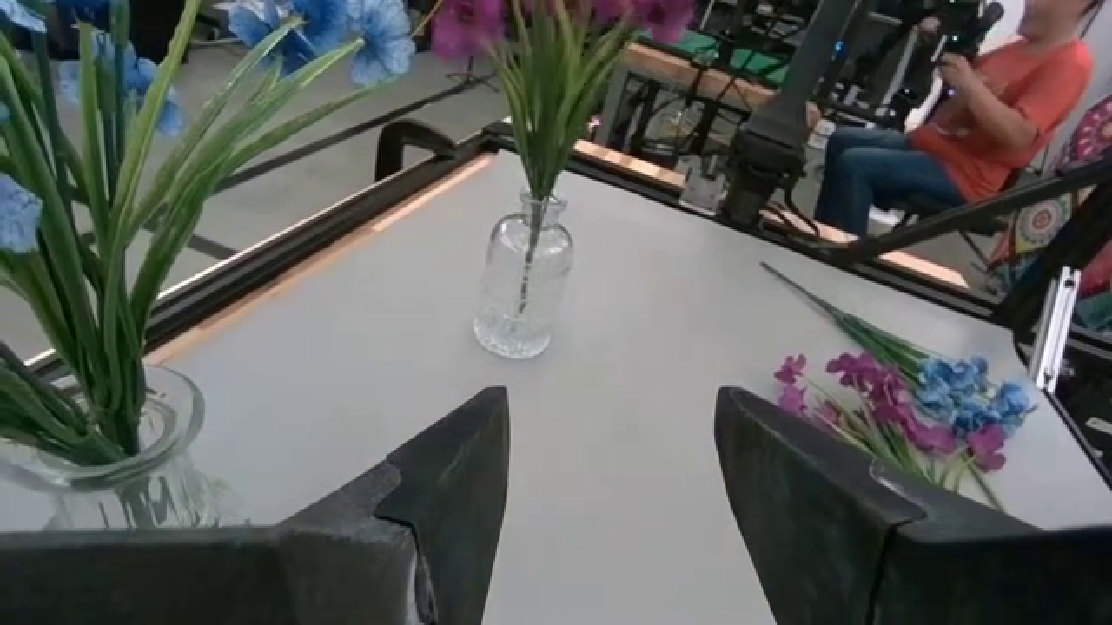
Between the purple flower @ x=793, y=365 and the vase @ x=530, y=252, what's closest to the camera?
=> The vase
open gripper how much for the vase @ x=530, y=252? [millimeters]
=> 60 millimeters
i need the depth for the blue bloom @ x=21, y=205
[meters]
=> 0.129 meters
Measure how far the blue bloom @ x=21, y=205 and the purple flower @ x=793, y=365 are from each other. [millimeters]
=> 512 millimeters
